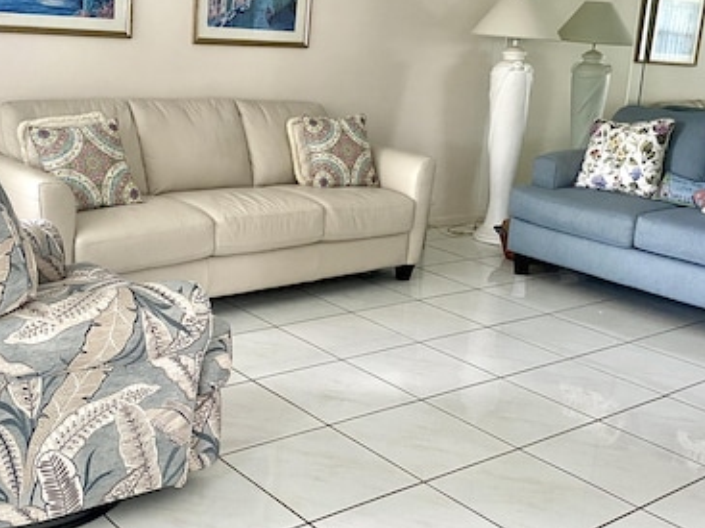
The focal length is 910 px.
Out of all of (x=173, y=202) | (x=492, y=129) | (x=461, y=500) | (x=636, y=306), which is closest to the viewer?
(x=461, y=500)

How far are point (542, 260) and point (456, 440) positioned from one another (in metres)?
2.12

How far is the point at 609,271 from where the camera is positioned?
4534 millimetres

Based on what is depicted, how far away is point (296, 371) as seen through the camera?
3.39 m

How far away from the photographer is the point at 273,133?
15.2 feet

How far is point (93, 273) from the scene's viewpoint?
2.53 metres

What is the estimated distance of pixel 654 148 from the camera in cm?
482

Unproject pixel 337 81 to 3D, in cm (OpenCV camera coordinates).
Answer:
(-9, -106, 524)

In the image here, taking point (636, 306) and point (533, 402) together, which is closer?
point (533, 402)

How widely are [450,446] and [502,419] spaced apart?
31 centimetres

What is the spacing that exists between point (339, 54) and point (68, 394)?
3.48m

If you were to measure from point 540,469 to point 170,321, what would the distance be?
1.25m

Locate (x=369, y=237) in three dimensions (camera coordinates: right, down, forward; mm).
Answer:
(82, -134, 4453)

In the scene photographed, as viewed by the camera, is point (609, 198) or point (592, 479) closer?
point (592, 479)

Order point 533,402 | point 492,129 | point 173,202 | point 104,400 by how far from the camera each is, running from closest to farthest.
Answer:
1. point 104,400
2. point 533,402
3. point 173,202
4. point 492,129

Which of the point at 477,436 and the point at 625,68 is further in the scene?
the point at 625,68

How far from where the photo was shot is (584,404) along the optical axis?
335cm

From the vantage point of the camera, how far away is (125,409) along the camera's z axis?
2223mm

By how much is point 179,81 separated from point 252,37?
50cm

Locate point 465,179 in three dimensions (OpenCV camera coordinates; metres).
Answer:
(0.76, -0.57, 6.16)

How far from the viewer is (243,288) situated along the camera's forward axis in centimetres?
403

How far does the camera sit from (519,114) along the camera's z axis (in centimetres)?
542

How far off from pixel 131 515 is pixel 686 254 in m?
2.86
